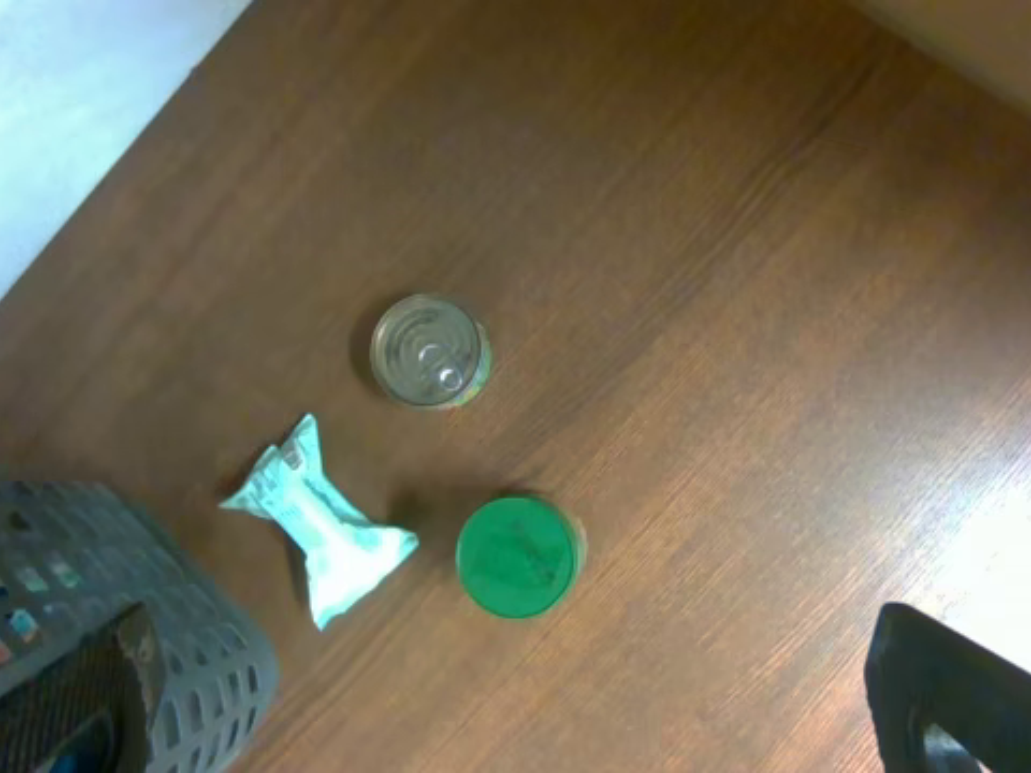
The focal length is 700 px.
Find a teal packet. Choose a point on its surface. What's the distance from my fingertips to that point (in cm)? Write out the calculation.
Where the fingertips would meet: pixel (516, 640), depth ≈ 9.5 cm
Teal packet: pixel (355, 548), depth ≈ 44.2 cm
Ahead = object depth - fingertip depth = 44.2 - 9.5 = 34.7 cm
Right of the fingertips ≈ -10.3 cm
Down from the fingertips ≈ 6.9 cm
Straight-line distance = sqrt(ahead^2 + right^2 + down^2) = sqrt(34.7^2 + (-10.3)^2 + 6.9^2) = 36.8 cm
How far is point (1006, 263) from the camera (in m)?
0.434
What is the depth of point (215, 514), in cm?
50.0
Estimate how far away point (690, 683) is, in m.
0.433
